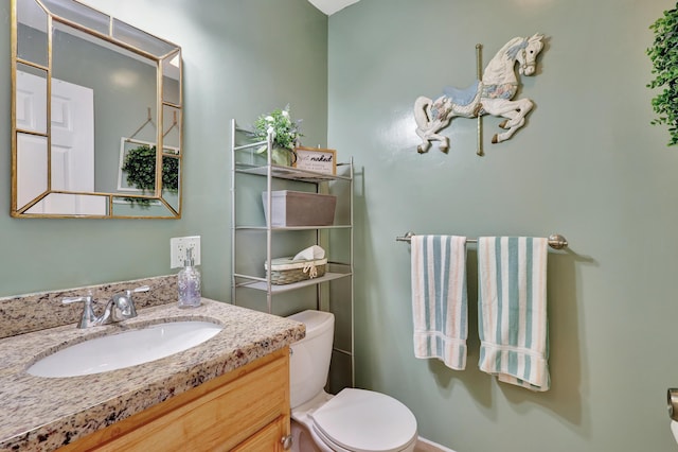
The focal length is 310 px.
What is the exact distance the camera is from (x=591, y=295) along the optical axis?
116cm

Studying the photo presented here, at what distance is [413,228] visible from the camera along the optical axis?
1570mm

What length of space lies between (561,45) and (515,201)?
0.62 m

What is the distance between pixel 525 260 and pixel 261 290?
1.13 metres

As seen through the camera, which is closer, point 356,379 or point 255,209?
point 255,209

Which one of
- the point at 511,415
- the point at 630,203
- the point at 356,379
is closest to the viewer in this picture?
the point at 630,203

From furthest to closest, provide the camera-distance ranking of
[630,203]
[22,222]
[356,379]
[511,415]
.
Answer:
[356,379], [511,415], [630,203], [22,222]

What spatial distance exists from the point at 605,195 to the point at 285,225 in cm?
125

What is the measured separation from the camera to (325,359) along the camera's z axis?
1.47m

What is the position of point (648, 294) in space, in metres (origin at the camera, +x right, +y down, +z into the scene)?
(1.08, 0.24, 1.07)

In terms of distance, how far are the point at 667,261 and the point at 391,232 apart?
1.04 meters

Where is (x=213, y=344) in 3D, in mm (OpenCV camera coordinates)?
(-303, 285, 739)

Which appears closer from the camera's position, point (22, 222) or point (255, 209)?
point (22, 222)

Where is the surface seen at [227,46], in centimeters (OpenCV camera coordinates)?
(-50, -80, 136)

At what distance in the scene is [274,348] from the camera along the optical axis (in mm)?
795

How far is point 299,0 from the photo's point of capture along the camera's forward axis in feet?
5.61

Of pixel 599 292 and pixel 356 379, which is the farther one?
pixel 356 379

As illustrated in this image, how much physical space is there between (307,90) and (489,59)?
95cm

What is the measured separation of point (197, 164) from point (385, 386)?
146cm

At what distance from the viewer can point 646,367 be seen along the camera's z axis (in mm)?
1075

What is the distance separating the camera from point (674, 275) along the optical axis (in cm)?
103

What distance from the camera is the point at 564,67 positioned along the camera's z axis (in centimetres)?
120

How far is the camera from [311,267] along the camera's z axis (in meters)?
1.47
